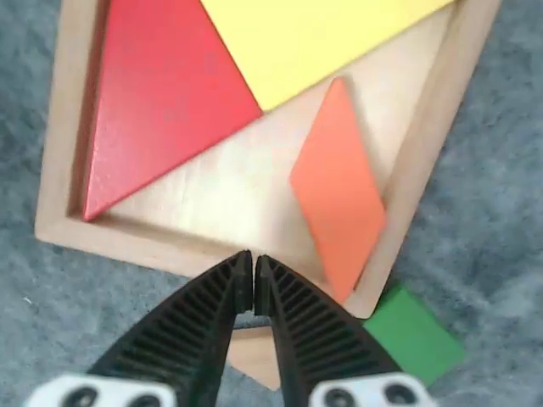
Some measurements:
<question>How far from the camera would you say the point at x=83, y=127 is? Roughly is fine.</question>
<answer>Its depth is about 12 cm.</answer>
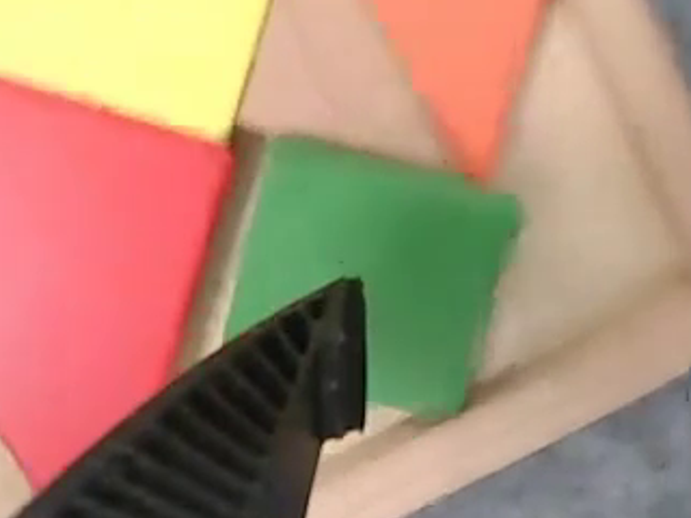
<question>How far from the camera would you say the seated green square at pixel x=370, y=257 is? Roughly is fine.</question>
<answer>Its depth is about 14 cm.</answer>
